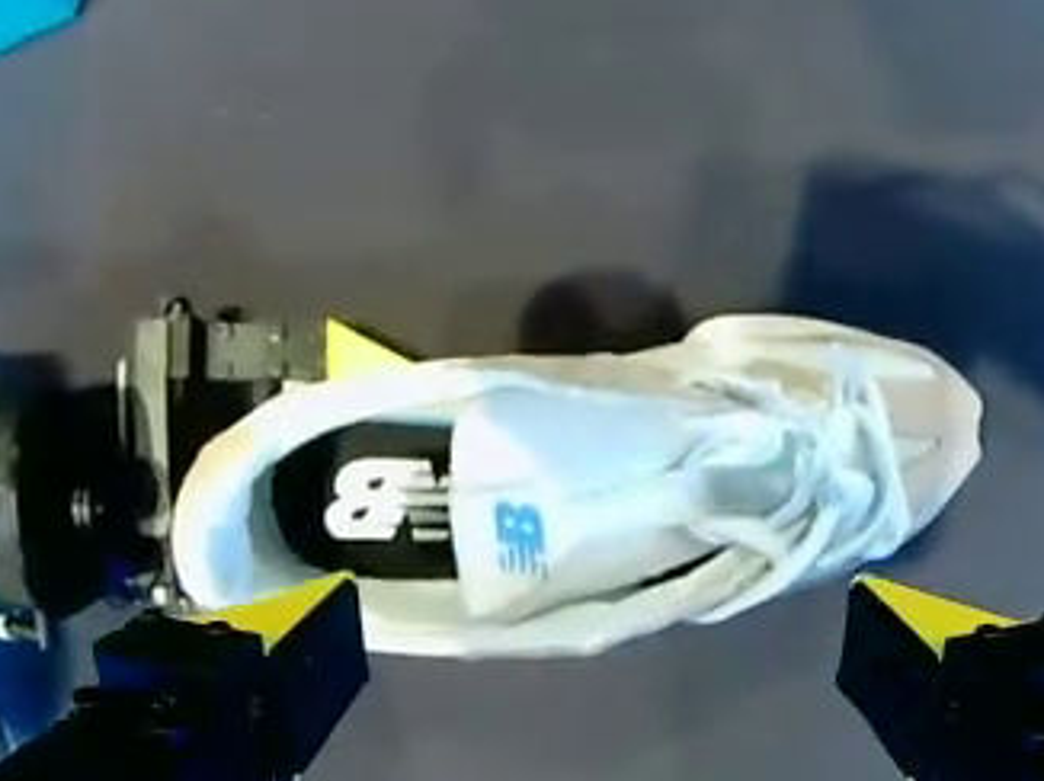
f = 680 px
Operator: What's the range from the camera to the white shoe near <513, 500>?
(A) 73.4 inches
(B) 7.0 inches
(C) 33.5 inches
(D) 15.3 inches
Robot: B
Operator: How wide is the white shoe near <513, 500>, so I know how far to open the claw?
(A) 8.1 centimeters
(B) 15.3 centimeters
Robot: A
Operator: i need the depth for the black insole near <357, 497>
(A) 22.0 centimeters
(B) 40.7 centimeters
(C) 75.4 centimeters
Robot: A
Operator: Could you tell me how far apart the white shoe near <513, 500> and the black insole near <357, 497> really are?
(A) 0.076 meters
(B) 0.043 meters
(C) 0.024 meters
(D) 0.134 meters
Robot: A
